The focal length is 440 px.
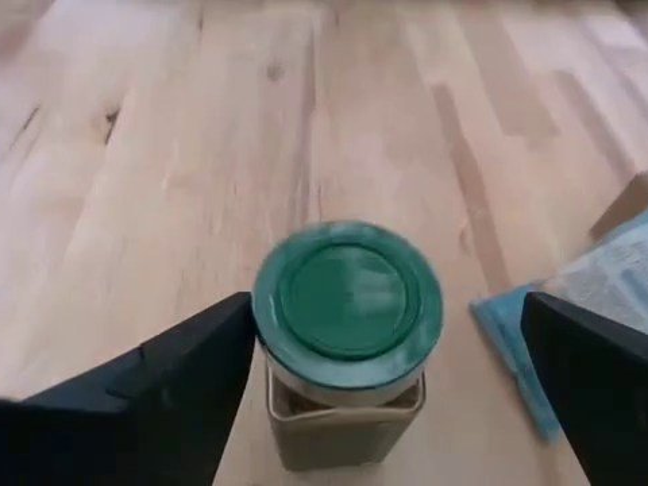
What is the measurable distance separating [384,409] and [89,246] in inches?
8.30

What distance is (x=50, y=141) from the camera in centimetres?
31.0

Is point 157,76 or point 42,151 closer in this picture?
point 42,151

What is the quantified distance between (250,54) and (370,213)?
201 millimetres

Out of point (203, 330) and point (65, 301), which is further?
point (65, 301)

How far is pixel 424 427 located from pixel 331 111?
9.20 inches

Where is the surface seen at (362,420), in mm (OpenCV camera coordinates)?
(10, 46, 114)

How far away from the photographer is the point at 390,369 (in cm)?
9.3

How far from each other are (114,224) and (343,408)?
0.695 feet

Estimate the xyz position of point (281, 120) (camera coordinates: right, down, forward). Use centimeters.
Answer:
(-3.1, -9.0, 32.7)

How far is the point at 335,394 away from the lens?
0.095 m

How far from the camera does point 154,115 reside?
0.328 meters

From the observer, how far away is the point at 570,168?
300mm

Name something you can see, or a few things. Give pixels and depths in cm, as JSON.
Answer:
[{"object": "green bottle", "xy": [347, 339], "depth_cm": 9.6}]

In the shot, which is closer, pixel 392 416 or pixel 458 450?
pixel 392 416

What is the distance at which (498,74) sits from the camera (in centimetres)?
36.9

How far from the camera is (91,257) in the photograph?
0.826 feet

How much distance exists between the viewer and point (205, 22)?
1.347 ft
